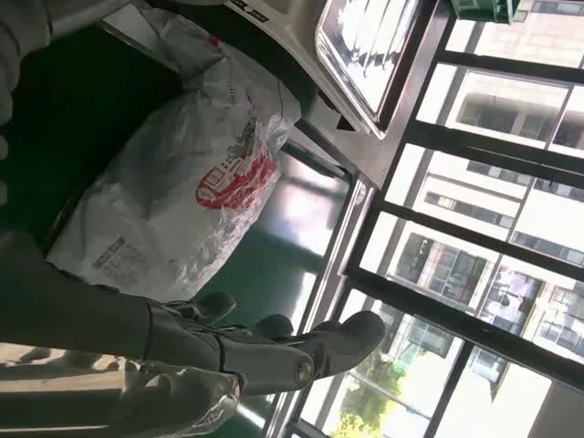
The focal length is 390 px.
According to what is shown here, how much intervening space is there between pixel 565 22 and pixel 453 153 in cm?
111.6

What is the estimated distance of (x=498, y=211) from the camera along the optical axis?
282.1 centimetres

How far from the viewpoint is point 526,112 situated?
2.819m

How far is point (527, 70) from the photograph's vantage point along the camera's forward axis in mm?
2843

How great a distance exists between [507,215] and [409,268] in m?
0.773

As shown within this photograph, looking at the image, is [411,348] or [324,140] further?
[411,348]

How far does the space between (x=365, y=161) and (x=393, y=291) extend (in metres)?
2.468

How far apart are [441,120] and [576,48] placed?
3.064ft

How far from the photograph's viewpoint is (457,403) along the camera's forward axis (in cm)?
272.8

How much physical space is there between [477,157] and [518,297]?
3.369ft

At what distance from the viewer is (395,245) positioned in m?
3.104

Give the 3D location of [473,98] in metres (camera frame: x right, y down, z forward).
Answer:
(1.361, -0.911, 3.009)

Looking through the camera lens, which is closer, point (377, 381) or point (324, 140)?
point (324, 140)

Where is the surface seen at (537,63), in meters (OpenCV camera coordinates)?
(1.727, -1.095, 2.821)

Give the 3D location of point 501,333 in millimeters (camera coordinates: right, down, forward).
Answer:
(1407, 771, 2673)

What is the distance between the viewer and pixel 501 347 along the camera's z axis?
265.6 centimetres

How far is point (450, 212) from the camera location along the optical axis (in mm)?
2970

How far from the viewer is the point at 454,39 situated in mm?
3126

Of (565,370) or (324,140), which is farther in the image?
(565,370)

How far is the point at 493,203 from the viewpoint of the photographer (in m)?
2.843

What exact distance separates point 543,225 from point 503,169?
0.468 meters
